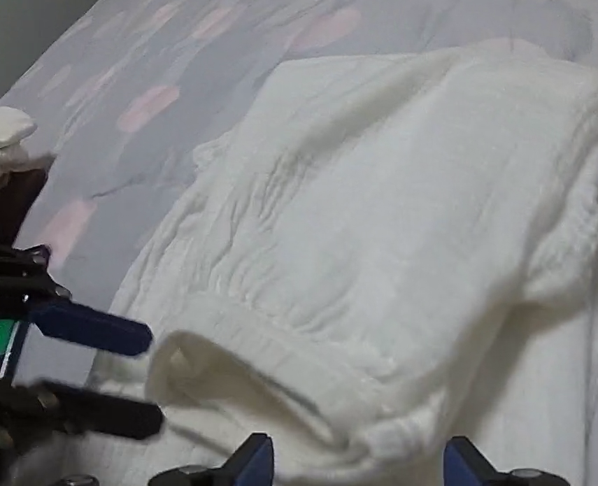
The surface at (413, 149) has a depth from the camera of 228 mm.
From the lens, the surface at (413, 205) is about 209 mm away.
Along the camera's viewing axis, the surface at (513, 421) is 176 mm out.
Depth-wise, the surface at (263, 41) exceeds the surface at (456, 477) by 382 mm.
The distance from the surface at (456, 477) to the surface at (399, 322) is 81 mm.
From the surface at (513, 421) to the surface at (263, 41) it is 424 mm.
For the surface at (399, 322) versus the surface at (347, 245), closer to the camera is the surface at (399, 322).
